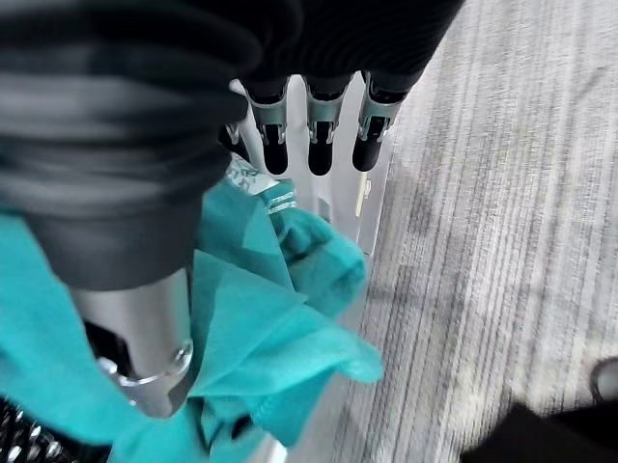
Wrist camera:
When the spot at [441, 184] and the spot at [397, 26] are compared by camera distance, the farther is the spot at [441, 184].
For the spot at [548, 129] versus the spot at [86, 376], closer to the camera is the spot at [86, 376].
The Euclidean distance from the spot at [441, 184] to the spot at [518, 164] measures 9 cm.
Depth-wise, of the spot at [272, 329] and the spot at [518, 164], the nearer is the spot at [272, 329].
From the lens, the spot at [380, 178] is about 37 cm away.
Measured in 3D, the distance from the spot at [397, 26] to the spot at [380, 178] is 31 cm.
